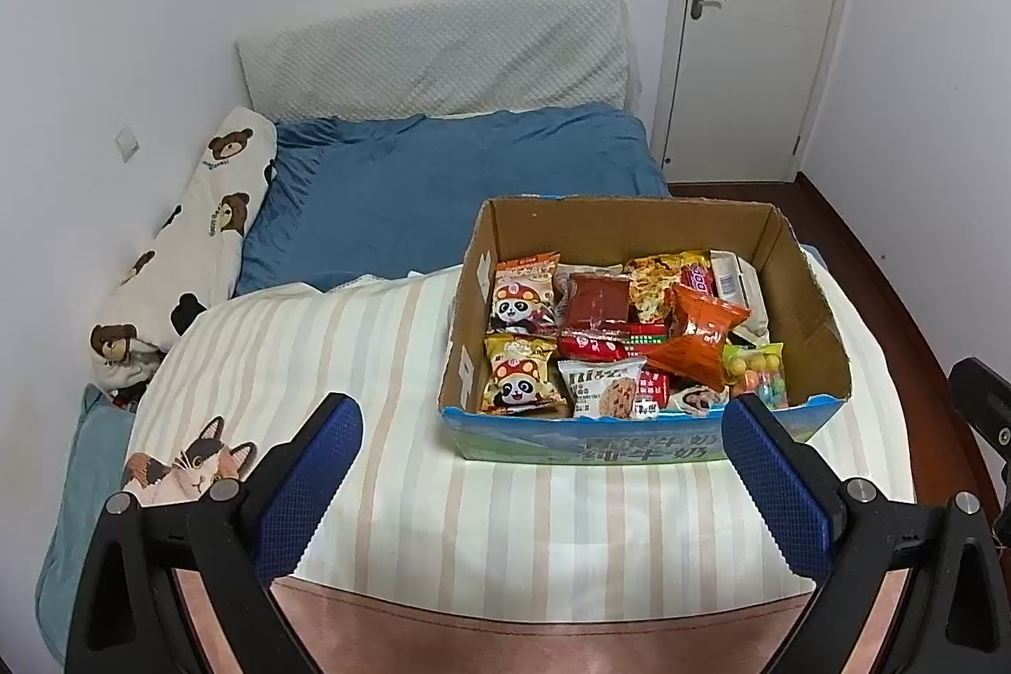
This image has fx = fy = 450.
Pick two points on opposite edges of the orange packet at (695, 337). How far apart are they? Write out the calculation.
Physical span ≈ 8.0 cm
Opposite edges: (682, 376), (711, 296)
Span in pixels = √((711 - 682)² + (376 - 296)²) = 85 px
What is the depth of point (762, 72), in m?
1.68
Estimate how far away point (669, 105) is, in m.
1.78
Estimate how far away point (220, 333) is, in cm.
45.4
